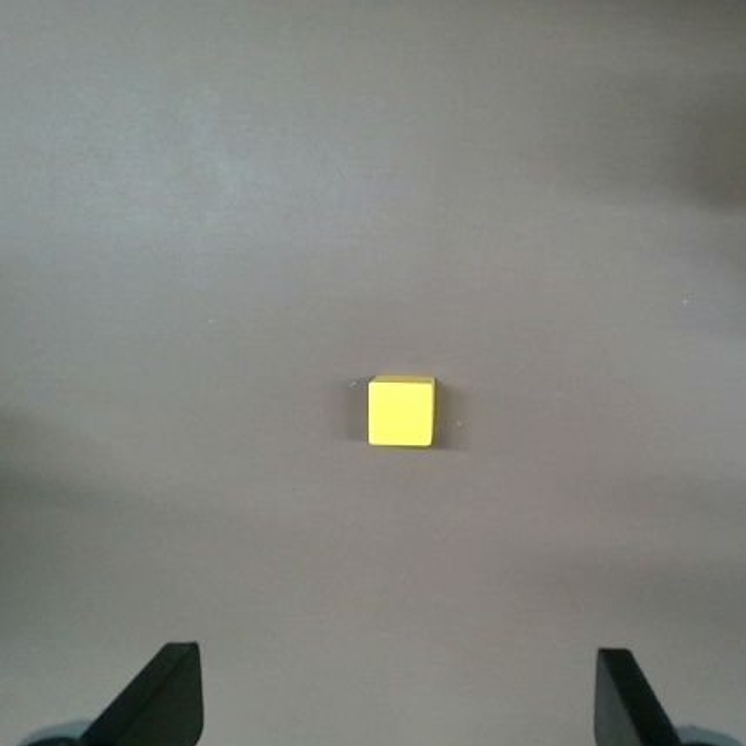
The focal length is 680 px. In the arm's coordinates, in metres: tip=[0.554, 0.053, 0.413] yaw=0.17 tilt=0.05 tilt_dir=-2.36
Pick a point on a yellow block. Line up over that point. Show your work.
Yellow block: pixel (400, 400)
Spot straight below the gripper: (453, 418)
Gap right in the picture: about -0.039 m
Gap up in the picture: about 0.022 m
Picture right, in the arm's axes = (cos(yaw), sin(yaw)) = (cos(0.17), sin(0.17)) = (0.986, 0.169)
Picture up, in the arm's axes = (-sin(yaw), cos(yaw)) = (-0.169, 0.986)
Move = gap right * picture right + gap up * picture up = -0.039 * (0.986, 0.169) + 0.022 * (-0.169, 0.986) = (-0.042, 0.015) m
New position = tip + move = (0.554, 0.053) + (-0.042, 0.015) = (0.512, 0.068) m
Distance to move = sqrt((-0.042)^2 + 0.015^2) = 0.045 m
Lined up before the move (within 0.02 m)? 0.045 >= 0.02, so no
